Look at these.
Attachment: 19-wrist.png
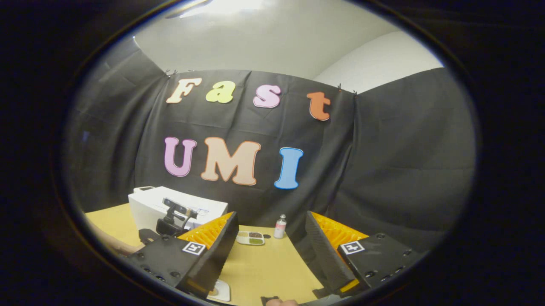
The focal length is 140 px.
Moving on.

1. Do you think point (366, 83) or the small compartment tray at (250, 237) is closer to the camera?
The small compartment tray at (250, 237).
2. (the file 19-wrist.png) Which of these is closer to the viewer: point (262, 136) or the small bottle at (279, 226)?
The small bottle at (279, 226).
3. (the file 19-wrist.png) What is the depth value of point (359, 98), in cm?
About 88.6 centimeters.
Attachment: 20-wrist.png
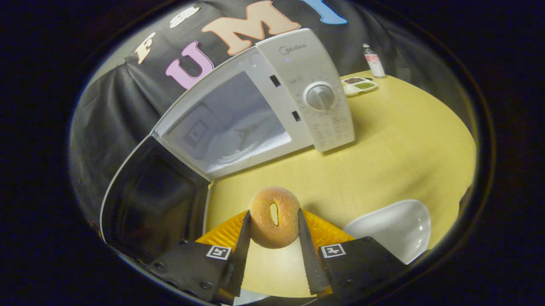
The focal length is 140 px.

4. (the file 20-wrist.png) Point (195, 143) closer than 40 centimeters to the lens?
Yes.
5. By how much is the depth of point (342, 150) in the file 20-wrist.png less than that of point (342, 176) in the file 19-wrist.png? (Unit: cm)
63.9 centimeters.
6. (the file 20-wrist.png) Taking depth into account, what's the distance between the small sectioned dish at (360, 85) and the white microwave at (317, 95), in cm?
About 35.8 centimeters.
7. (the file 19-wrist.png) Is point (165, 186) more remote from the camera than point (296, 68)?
No.
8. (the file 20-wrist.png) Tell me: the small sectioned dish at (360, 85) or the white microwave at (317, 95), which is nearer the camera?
The white microwave.
